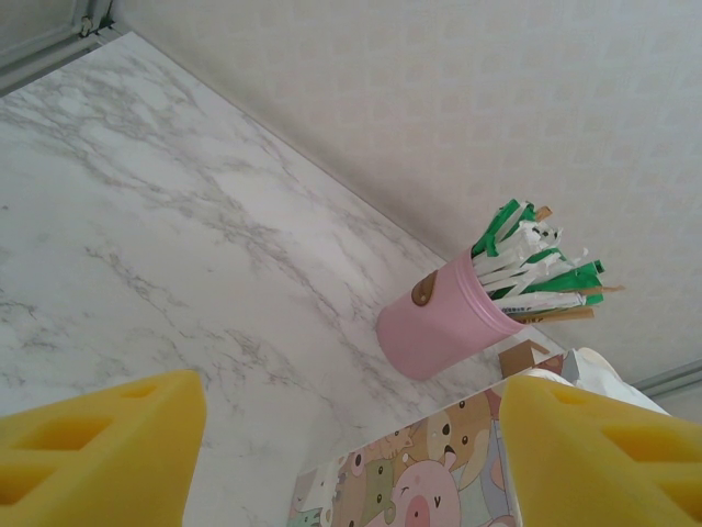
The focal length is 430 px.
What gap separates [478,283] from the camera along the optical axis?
43.1 cm

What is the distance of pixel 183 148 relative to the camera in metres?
0.503

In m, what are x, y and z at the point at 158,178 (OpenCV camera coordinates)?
(-0.204, -0.090, 0.457)

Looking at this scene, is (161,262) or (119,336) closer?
(119,336)

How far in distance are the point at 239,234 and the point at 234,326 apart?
117mm

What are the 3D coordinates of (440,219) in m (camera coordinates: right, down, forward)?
(0.153, -0.073, 0.714)

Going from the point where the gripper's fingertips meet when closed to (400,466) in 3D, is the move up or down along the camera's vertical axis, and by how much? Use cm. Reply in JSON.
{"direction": "down", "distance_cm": 9.5}

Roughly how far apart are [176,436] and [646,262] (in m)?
0.816

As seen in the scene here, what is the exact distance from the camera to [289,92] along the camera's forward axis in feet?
2.006

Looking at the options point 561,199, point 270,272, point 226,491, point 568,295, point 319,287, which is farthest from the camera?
point 561,199

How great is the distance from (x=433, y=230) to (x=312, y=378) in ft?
1.269

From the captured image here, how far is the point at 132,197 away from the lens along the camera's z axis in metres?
0.423

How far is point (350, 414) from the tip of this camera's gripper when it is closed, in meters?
0.371

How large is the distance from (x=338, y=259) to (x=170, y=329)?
0.247 m

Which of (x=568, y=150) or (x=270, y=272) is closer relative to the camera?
(x=270, y=272)

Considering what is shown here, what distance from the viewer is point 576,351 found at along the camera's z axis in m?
0.211

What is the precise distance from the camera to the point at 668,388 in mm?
879

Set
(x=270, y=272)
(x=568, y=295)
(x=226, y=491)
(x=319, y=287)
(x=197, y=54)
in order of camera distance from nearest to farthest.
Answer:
(x=226, y=491) → (x=568, y=295) → (x=270, y=272) → (x=319, y=287) → (x=197, y=54)

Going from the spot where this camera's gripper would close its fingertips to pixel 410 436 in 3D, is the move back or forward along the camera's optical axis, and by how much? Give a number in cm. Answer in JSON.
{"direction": "forward", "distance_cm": 17.2}

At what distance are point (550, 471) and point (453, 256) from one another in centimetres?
69.2

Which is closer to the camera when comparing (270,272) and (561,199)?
(270,272)

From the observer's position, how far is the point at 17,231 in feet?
1.115

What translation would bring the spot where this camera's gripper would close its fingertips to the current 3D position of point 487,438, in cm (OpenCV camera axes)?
(6.9, 5.9, 12.0)

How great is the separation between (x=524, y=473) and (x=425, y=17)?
552 mm

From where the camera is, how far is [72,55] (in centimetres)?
48.4

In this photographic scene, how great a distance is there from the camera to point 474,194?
67.0 centimetres

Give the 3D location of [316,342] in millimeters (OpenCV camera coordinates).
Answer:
(-35, 86, 468)
